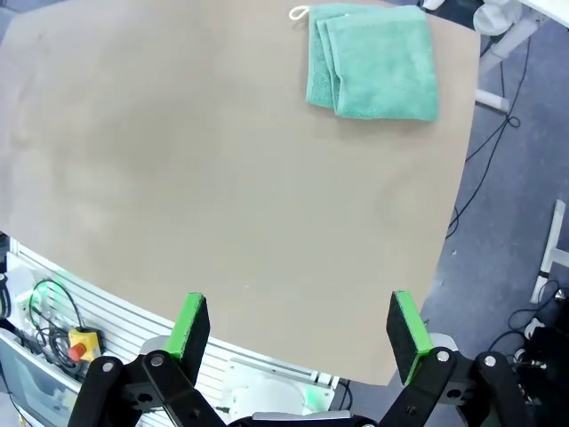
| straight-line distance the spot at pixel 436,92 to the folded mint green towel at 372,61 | 9.8 cm |
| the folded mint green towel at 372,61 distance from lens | 40.1 cm |
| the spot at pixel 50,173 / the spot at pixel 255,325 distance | 52.6 cm |
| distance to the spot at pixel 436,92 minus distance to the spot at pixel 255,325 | -10.3 cm |
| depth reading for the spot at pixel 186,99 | 48.1 cm |
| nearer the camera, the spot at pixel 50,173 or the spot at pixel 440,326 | the spot at pixel 50,173 |
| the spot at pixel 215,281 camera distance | 50.0 cm |
